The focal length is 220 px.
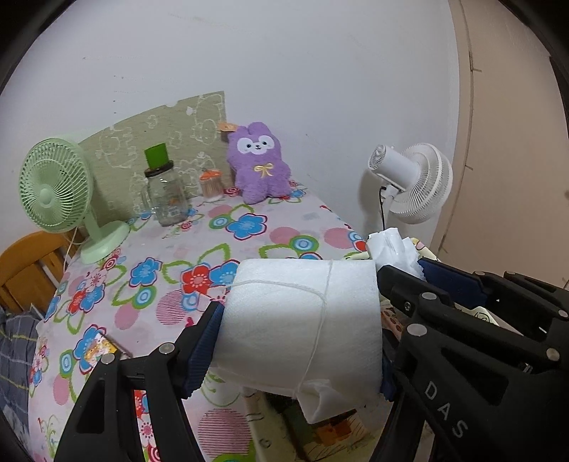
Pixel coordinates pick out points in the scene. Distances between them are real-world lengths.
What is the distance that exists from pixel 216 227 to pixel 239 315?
0.367 meters

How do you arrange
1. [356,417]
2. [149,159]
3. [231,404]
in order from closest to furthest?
[356,417], [231,404], [149,159]

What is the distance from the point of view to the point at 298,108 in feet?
1.770

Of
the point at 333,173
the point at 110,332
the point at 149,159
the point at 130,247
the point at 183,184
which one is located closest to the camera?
the point at 110,332

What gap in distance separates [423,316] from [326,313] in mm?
41

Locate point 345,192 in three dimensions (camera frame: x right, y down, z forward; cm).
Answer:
(21.5, -20.6, 76.4)

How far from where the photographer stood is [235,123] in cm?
51.0

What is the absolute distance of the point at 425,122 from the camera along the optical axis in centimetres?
69.0

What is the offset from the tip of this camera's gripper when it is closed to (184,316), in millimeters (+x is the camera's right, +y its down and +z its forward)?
(-139, 58, 133)

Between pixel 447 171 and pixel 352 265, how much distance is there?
0.633 m

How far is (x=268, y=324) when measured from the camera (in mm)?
91

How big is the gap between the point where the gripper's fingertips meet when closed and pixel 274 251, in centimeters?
23.1

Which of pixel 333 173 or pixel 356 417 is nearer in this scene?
pixel 356 417

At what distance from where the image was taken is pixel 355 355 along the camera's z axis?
7.6cm

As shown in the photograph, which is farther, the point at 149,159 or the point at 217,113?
the point at 217,113

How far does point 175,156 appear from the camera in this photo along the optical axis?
0.500 metres

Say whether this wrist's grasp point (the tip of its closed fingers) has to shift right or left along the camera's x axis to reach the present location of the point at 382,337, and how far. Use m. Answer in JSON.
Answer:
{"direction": "right", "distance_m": 0.040}

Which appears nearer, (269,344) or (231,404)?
(269,344)

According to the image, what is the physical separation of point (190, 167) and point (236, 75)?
0.286 meters

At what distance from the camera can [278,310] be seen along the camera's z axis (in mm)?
95

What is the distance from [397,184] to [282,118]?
40.0 cm

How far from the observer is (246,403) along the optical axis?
0.098 metres

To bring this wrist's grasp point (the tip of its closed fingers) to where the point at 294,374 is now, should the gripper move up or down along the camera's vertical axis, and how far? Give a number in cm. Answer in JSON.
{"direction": "down", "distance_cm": 1.7}

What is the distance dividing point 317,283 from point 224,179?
22.33 inches

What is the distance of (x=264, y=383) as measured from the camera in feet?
0.274

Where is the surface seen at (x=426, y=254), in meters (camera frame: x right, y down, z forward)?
(0.138, 0.006, 0.185)

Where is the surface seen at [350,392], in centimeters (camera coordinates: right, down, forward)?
(2.6, 5.9, 7.2)
